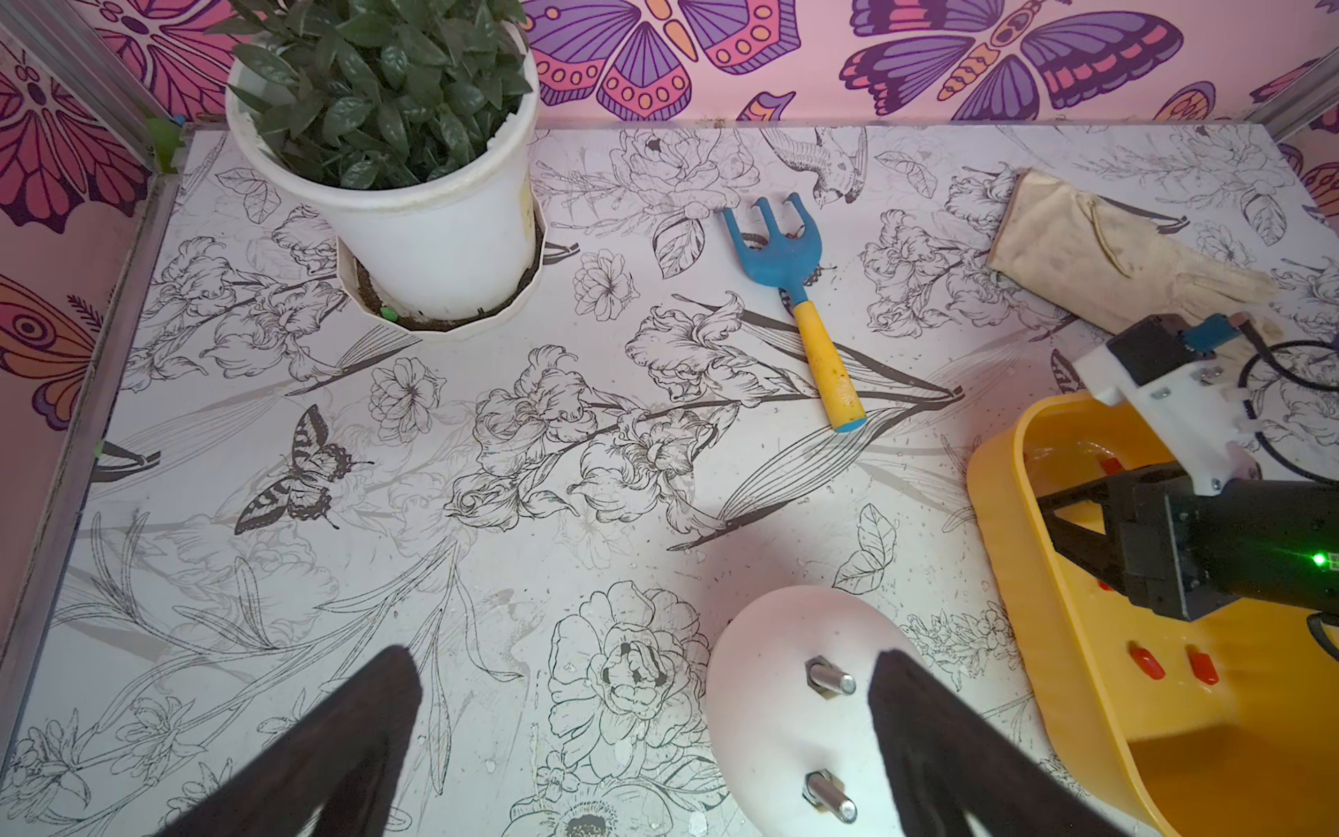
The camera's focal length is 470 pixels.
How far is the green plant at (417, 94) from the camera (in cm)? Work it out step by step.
Physical span ≈ 15.0 cm
Endpoints: (236, 94), (524, 94)
Apparent span = 524 - 236 = 288 px
Distance from the camera = focal length * physical span / apparent span = 470 * 15.0 / 288 = 24.5 cm
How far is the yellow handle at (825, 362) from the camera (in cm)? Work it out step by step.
Physical span ≈ 10.4 cm
Endpoints: (801, 302), (852, 429)
Apparent span = sqrt((852 - 801)^2 + (429 - 302)^2) = 137 px
Distance from the camera = focal length * physical span / apparent span = 470 * 10.4 / 137 = 35.7 cm
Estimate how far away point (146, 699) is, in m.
0.28
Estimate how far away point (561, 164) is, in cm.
43.9
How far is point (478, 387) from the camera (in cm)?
35.9
